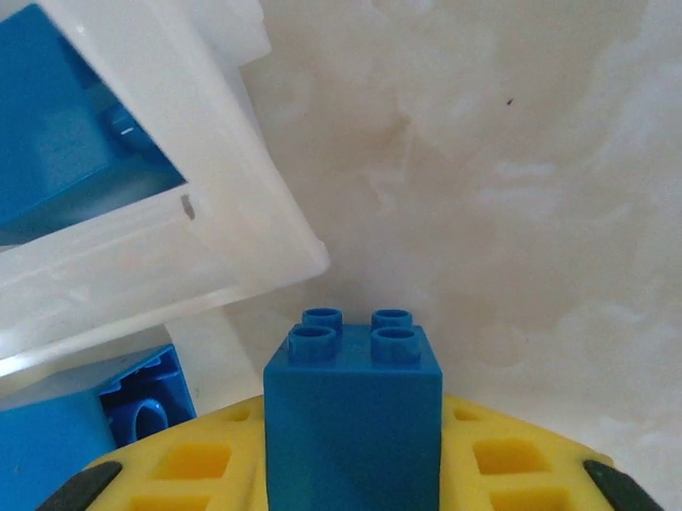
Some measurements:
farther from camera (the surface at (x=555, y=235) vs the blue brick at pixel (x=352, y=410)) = surface at (x=555, y=235)
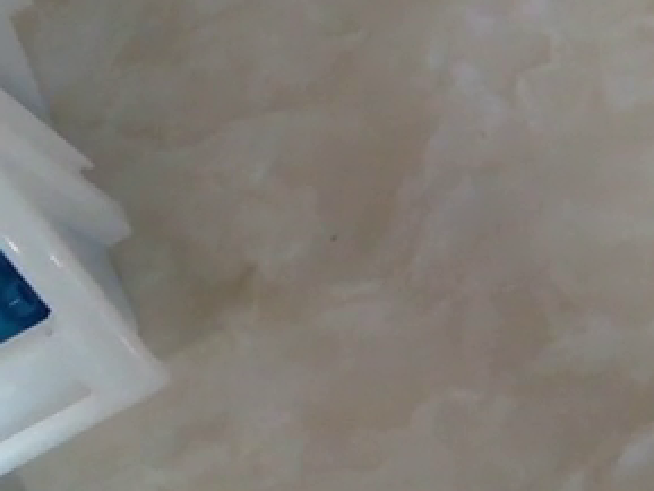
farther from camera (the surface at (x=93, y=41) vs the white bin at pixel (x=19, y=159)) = surface at (x=93, y=41)
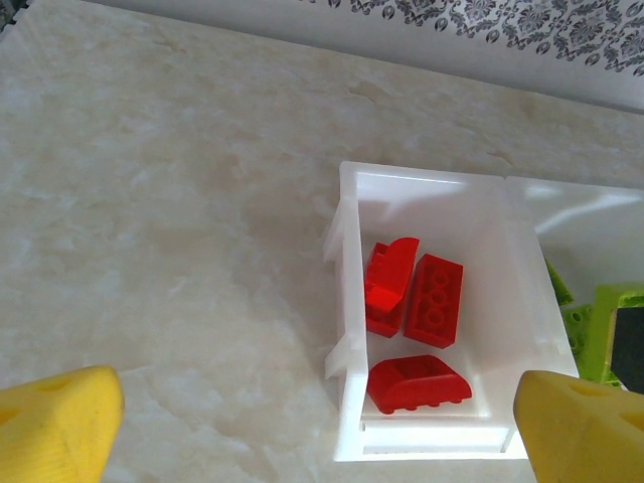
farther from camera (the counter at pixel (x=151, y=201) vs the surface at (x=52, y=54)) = surface at (x=52, y=54)
